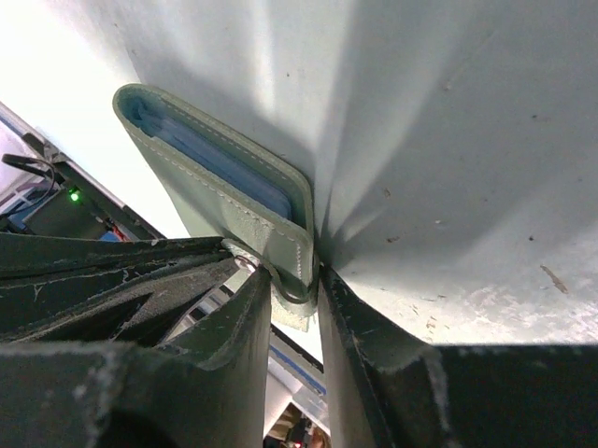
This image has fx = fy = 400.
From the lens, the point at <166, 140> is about 12.2 cm away.
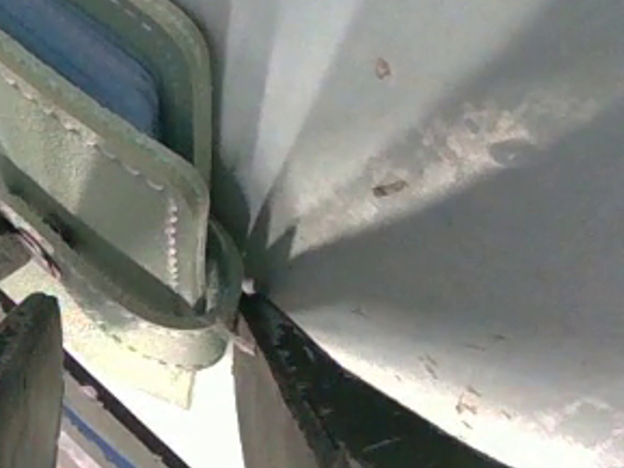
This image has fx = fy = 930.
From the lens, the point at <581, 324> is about 9.2 cm away.
